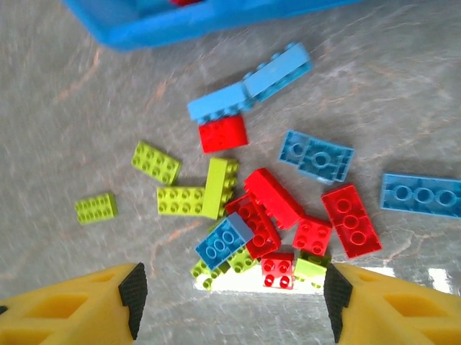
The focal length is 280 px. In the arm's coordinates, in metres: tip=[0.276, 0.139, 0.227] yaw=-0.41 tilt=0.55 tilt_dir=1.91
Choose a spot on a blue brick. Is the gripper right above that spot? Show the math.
Blue brick: at (407, 193)
Going straight down, the gripper lands at: (313, 192)
Gap right in the picture ≈ 0.081 m
Gap up in the picture ≈ 0.005 m
Picture right, in the arm's axes = (cos(yaw), sin(yaw)) = (cos(-0.41), sin(-0.41)) = (0.917, -0.399)
Picture up, in the arm's axes = (-sin(yaw), cos(yaw)) = (0.399, 0.917)
Move = gap right × picture right + gap up × picture up = 0.081 × (0.917, -0.399) + 0.005 × (0.399, 0.917) = (0.076, -0.028) m
New position = tip + move = (0.276, 0.139) + (0.076, -0.028) = (0.352, 0.111) m
Distance to move = √(0.076² + (-0.028)²) = 0.081 m
Lined up (within 0.02 m)? 0.081 ≥ 0.02, so no
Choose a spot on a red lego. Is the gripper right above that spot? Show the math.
Red lego: at (349, 218)
Going straight down, the gripper lands at: (313, 192)
Gap right in the picture ≈ 0.035 m
Gap up in the picture ≈ -0.021 m
Picture right, in the arm's axes = (cos(yaw), sin(yaw)) = (cos(-0.41), sin(-0.41)) = (0.917, -0.399)
Picture up, in the arm's axes = (-sin(yaw), cos(yaw)) = (0.399, 0.917)
Move = gap right × picture right + gap up × picture up = 0.035 × (0.917, -0.399) + (-0.021) × (0.399, 0.917) = (0.024, -0.033) m
New position = tip + move = (0.276, 0.139) + (0.024, -0.033) = (0.300, 0.106) m
Distance to move = √(0.024² + (-0.033)²) = 0.041 m
Lined up (within 0.02 m)? 0.041 ≥ 0.02, so no
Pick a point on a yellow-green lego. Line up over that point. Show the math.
Yellow-green lego: at (151, 161)
Going straight down, the gripper lands at: (313, 192)
Gap right in the picture ≈ -0.191 m
Gap up in the picture ≈ 0.031 m
Picture right, in the arm's axes = (cos(yaw), sin(yaw)) = (cos(-0.41), sin(-0.41)) = (0.917, -0.399)
Picture up, in the arm's axes = (-sin(yaw), cos(yaw)) = (0.399, 0.917)
Move = gap right × picture right + gap up × picture up = -0.191 × (0.917, -0.399) + 0.031 × (0.399, 0.917) = (-0.163, 0.105) m
New position = tip + move = (0.276, 0.139) + (-0.163, 0.105) = (0.113, 0.244) m
Distance to move = √((-0.163)² + 0.105²) = 0.194 m
Lined up to begin with (within 0.02 m)? 0.194 ≥ 0.02, so no
